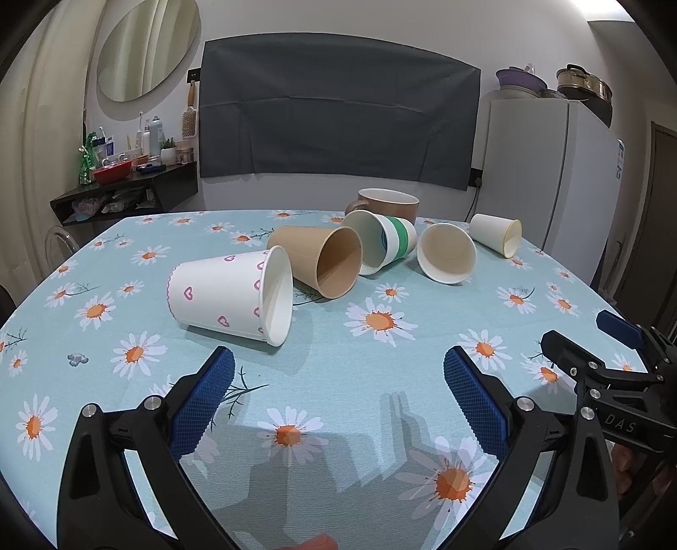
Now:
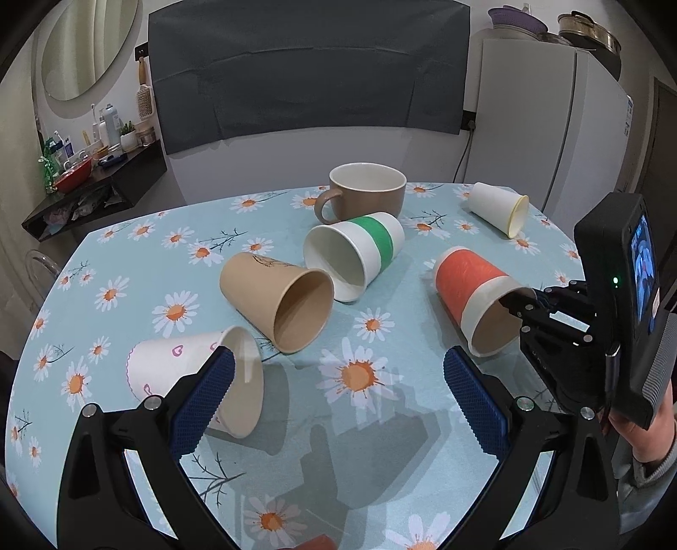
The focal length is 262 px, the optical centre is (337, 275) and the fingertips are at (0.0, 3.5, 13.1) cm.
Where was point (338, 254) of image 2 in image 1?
[367, 233]
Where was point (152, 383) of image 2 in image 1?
[197, 286]
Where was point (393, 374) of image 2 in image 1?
[409, 323]
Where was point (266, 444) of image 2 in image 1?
[292, 361]
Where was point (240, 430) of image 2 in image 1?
[275, 337]
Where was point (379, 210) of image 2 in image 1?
[398, 217]
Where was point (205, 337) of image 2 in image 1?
[255, 253]
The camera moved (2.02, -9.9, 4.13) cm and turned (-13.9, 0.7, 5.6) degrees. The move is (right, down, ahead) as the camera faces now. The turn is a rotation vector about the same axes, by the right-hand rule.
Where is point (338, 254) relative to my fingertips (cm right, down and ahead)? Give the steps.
Match in image 1: (367, 233)
Lens distortion: small
Without the rotation = (367, 233) rotated by (13.9, -0.7, -5.6) degrees = (358, 161)
Parallax in y = 161 - 254 = -93 px
Pixels from centre = 161 - 275 = -114 px
Depth = (focal length * move down - pixels from centre * move ahead) / parallax = (262 * (-9.9) - (-114) * 4.13) / (-93) = (-2593.8 - (-470.82)) / (-93) = -2122.98 / (-93) = 22.8 cm
Right of the camera = (x - centre x) * depth / focal length = (338 - 337) * 22.8 / 262 = 0.1 cm
Down from the camera = (y - centre y) * depth / focal length = (254 - 275) * 22.8 / 262 = -1.8 cm
Offset = (right, down, depth) - fingertips = (0.1, -1.8, 22.8) - (0.0, 3.5, 13.1) = (0.1, -5.3, 9.7) cm
Between the fingers? no
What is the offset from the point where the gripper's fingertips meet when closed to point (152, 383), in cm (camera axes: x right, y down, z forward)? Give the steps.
Match in image 1: (197, 286)
Lens distortion: too large to triangulate
Depth by eye ~ 12.5 cm
Right of the camera ~ -11.8 cm
Down from the camera ~ 6.8 cm
Offset = (right, down, depth) - fingertips = (-11.8, 6.8, 12.5) - (0.0, 3.5, 13.1) = (-11.8, 3.3, -0.6) cm
Between the fingers? no
